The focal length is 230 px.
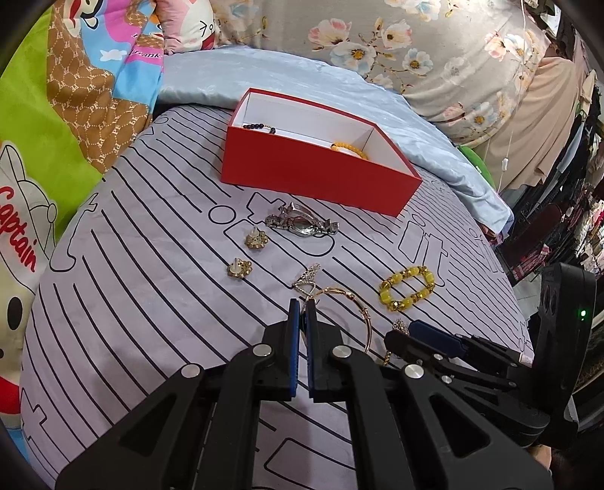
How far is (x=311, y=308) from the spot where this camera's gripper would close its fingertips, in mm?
18

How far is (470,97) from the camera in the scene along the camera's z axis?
819 mm

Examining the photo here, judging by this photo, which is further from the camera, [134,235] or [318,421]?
[134,235]

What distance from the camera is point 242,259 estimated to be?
0.182 metres

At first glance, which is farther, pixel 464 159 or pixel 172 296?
pixel 464 159

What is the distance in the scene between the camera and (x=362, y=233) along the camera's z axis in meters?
0.251

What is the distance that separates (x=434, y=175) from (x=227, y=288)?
0.561 m

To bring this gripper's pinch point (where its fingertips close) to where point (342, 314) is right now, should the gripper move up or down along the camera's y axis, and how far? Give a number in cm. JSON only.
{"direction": "down", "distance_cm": 2.1}

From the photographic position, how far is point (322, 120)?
13.77 inches

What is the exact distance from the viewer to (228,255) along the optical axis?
17.8 cm

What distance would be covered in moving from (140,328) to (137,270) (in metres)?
0.045

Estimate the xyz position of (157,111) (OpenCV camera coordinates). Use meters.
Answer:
(-0.262, -0.242, 0.310)

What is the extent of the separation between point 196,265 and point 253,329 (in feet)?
0.214

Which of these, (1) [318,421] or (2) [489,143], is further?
(2) [489,143]

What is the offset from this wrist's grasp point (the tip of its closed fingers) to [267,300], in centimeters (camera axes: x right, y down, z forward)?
(-2.5, 0.6, 3.6)

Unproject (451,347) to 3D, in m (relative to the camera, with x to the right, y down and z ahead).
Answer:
(0.125, 0.086, 0.151)

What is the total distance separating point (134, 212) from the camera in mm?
167

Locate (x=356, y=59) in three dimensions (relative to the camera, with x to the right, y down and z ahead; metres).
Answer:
(0.274, -0.926, 0.863)

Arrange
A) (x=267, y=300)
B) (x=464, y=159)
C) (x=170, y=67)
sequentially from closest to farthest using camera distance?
(x=267, y=300) < (x=170, y=67) < (x=464, y=159)

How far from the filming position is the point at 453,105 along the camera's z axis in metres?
0.910

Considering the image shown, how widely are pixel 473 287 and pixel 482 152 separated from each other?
1.285 meters

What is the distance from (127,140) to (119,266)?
258 millimetres

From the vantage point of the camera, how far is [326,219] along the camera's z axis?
0.769ft

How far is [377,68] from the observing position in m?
0.890

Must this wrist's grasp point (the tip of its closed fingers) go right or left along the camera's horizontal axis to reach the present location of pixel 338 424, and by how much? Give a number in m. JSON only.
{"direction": "right", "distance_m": 0.025}

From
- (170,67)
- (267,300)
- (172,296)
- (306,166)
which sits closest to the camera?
(172,296)
